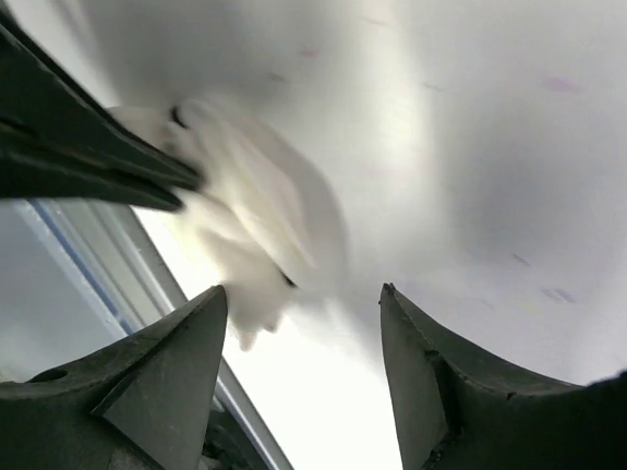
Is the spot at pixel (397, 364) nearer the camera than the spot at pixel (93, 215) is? Yes
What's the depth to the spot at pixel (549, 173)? About 109mm
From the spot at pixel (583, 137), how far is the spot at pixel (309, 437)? About 233mm
